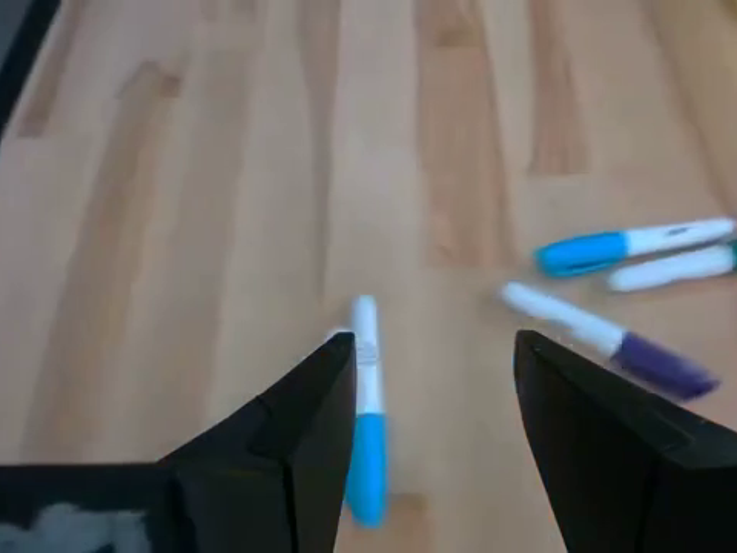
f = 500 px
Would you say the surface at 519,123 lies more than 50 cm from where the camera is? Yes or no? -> no
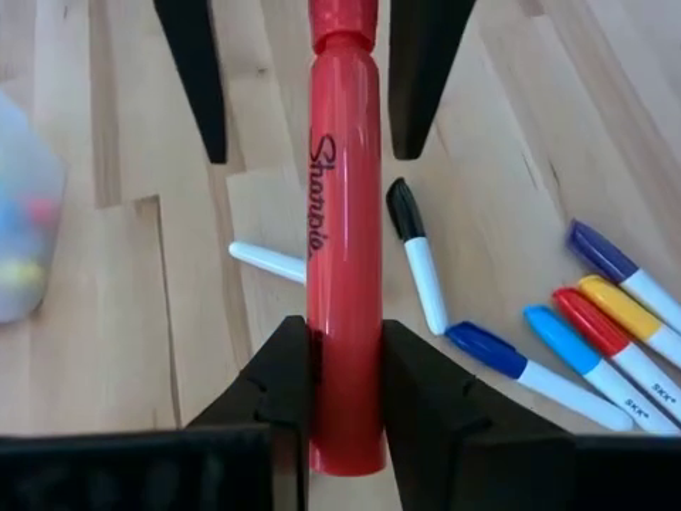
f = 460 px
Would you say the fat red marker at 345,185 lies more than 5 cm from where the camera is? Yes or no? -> yes
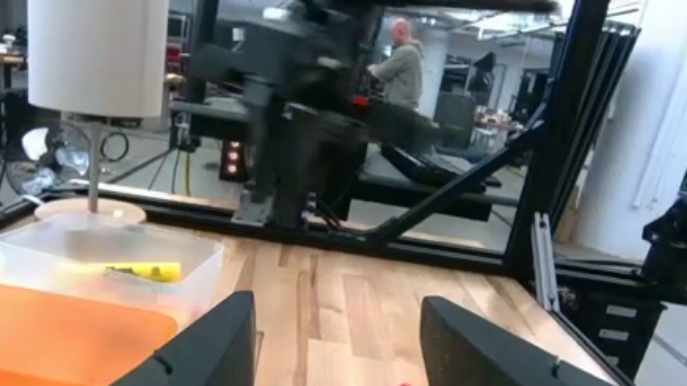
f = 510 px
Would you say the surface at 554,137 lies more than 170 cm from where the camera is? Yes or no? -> no
